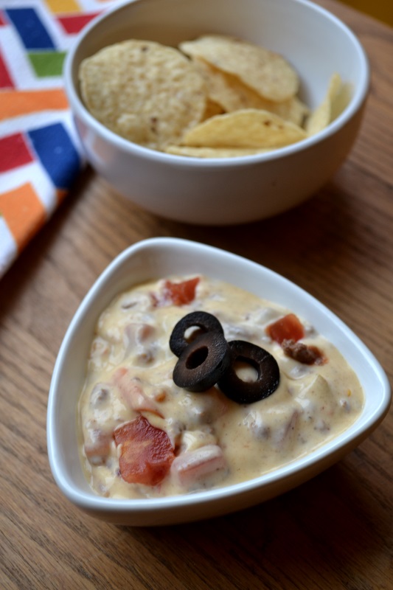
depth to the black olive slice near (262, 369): 13.9 inches.
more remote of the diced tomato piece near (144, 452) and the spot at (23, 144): The spot at (23, 144).
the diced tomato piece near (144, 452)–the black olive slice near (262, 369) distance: 2.0 inches.
